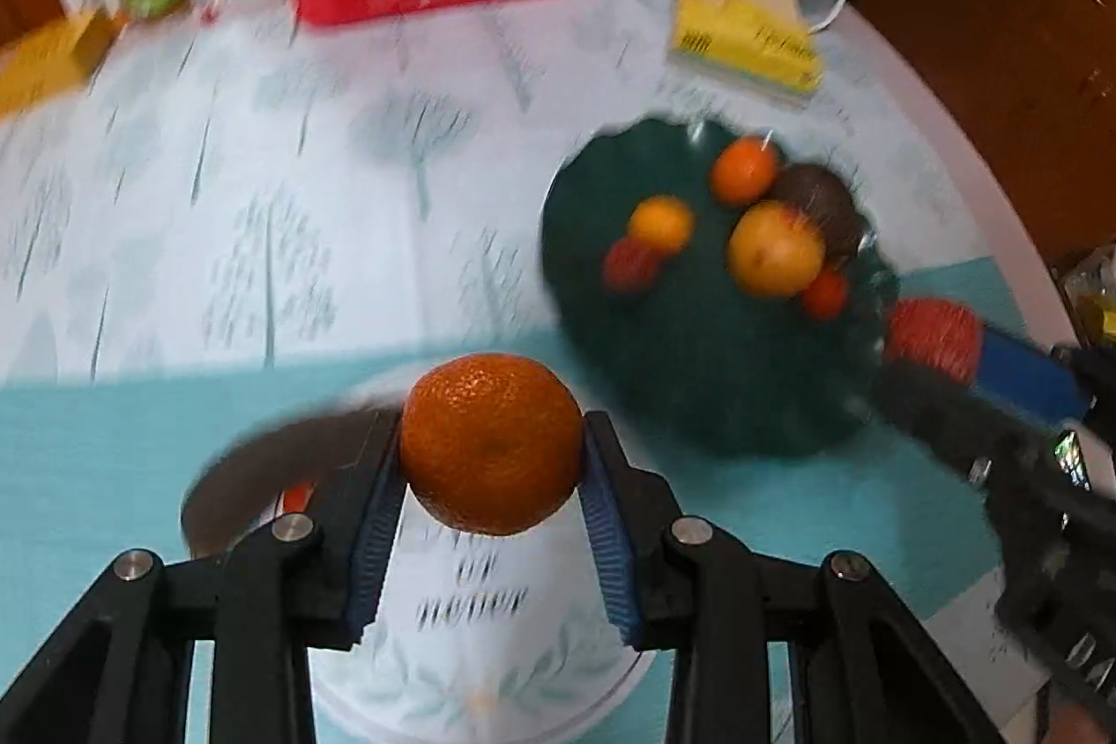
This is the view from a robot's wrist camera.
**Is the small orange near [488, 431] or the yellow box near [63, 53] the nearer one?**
The small orange is closer to the camera.

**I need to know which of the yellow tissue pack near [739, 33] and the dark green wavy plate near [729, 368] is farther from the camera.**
It would be the yellow tissue pack.

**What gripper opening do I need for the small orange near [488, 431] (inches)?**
1.4 in

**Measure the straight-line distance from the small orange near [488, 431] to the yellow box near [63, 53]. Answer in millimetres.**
Around 587 mm.

